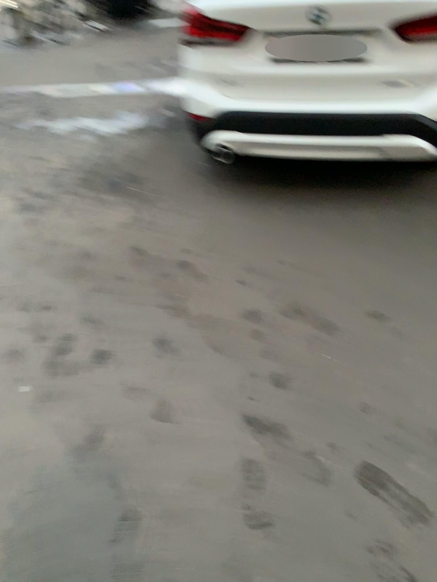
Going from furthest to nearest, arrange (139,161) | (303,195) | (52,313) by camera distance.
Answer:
1. (139,161)
2. (303,195)
3. (52,313)

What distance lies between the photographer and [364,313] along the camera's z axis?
6.60 feet

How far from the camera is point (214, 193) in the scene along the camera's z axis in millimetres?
3064

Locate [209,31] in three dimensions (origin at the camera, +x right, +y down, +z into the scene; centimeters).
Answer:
(-4, -137, 259)

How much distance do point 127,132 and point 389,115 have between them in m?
2.38

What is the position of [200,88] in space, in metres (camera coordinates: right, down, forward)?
(-0.10, -1.12, 2.75)

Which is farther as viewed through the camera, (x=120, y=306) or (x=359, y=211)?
(x=359, y=211)

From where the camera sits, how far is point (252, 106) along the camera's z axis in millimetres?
2664

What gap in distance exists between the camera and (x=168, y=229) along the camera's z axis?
8.82 feet

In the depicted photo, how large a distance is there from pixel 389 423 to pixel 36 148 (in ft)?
11.5

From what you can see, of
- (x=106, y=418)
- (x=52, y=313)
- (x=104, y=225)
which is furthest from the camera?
(x=104, y=225)

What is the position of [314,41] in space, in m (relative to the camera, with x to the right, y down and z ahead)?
(0.50, -1.26, 2.47)

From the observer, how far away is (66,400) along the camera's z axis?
1.71m

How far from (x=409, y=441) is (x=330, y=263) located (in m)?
1.02

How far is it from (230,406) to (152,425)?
10.5 inches

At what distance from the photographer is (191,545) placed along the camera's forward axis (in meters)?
1.28

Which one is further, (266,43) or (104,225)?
(104,225)

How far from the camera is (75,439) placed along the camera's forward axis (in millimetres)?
1572

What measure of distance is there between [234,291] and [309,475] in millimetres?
957

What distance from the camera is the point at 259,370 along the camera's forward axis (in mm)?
1772

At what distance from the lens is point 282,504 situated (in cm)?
135

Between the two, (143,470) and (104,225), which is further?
(104,225)

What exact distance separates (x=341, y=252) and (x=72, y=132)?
2.86 m
